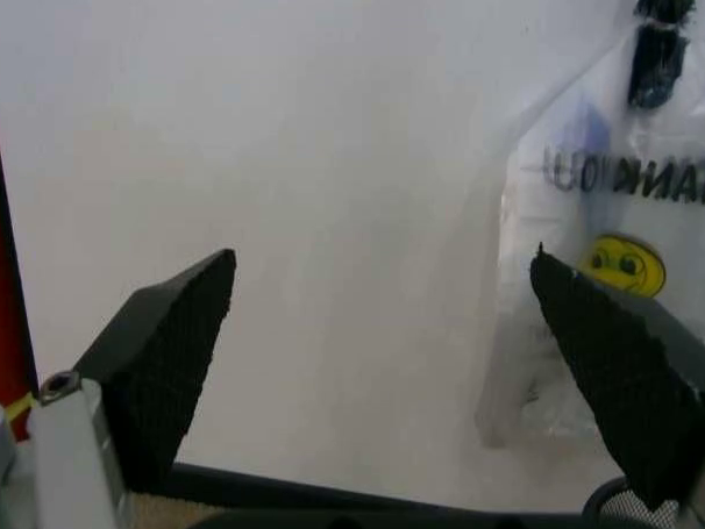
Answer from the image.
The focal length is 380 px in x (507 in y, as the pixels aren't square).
The range from the camera to pixel (460, 206) is 45.5 cm.
The depth at pixel (515, 416) is 44.0 cm.
Between pixel (292, 451) and pixel (347, 80), the one lying at greater depth is pixel (292, 451).
Measured from the camera, pixel (435, 80) is 42.7 cm away.
The camera is separated from pixel (308, 248) by 47.9 cm.
Pixel (119, 56) has a depth from the camera of 44.5 cm.
